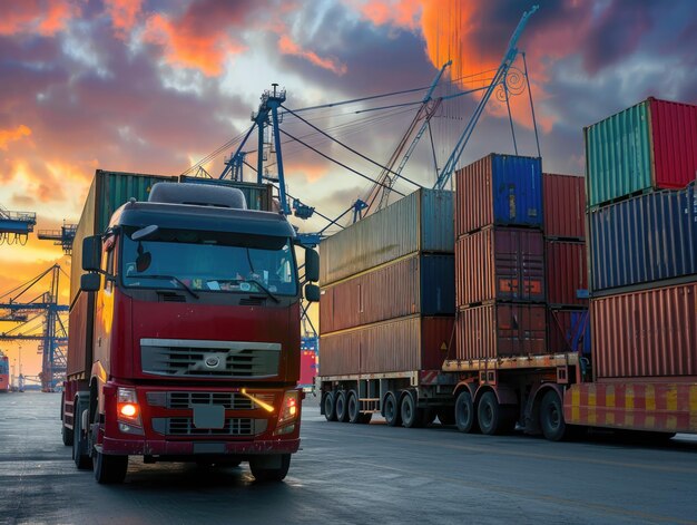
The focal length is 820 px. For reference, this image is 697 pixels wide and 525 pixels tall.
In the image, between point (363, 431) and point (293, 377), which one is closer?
point (293, 377)

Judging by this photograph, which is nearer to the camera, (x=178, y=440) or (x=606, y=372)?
(x=178, y=440)

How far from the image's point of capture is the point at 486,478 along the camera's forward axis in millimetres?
10844

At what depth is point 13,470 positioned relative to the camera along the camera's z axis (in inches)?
477

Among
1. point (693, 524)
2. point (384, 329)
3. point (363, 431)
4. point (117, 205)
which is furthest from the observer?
point (384, 329)

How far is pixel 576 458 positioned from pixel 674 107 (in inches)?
332

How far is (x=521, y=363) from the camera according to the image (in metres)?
20.1

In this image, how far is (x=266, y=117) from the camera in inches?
2340

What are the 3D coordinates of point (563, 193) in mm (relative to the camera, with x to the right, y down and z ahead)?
(6061, -1942, 23188)

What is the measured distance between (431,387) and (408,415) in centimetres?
143

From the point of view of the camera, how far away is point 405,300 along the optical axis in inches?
1029

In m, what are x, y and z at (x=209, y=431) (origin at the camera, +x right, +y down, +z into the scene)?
(-1.57, 1.91, 9.32)

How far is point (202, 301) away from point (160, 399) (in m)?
1.17

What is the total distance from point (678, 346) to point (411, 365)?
34.7 ft

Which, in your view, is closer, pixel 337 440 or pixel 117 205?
pixel 117 205

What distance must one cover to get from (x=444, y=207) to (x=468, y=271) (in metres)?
3.33

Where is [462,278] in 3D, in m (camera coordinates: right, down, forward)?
(3.29, 0.45, 23.77)

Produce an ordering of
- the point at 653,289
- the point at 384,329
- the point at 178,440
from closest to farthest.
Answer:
the point at 178,440, the point at 653,289, the point at 384,329

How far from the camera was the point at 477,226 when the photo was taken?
23109mm

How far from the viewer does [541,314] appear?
22.2 meters

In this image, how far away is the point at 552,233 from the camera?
22.9 m

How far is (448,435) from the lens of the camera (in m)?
21.7

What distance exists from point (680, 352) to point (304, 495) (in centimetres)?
958
